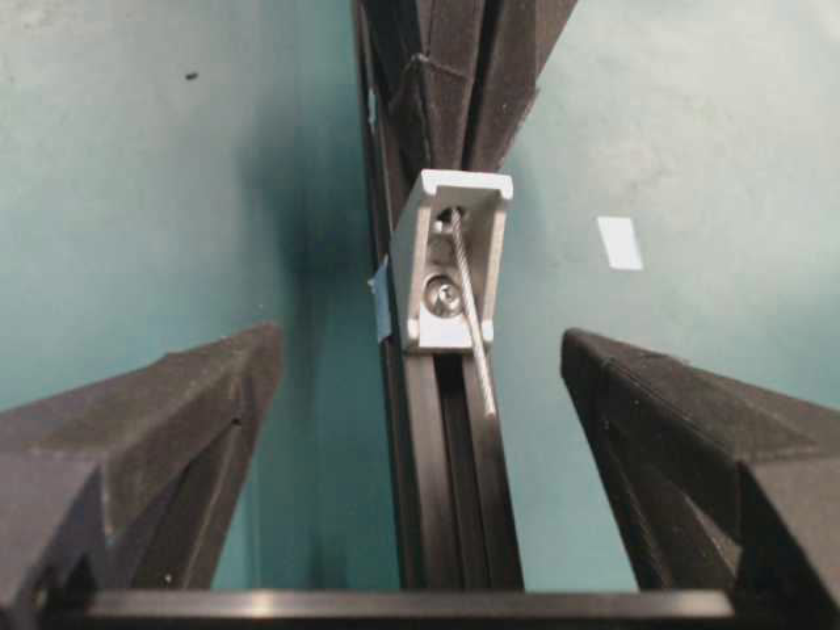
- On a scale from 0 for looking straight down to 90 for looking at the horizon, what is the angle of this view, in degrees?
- roughly 31°
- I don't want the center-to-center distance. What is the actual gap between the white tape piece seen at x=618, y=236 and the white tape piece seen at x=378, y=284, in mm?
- roughly 78mm
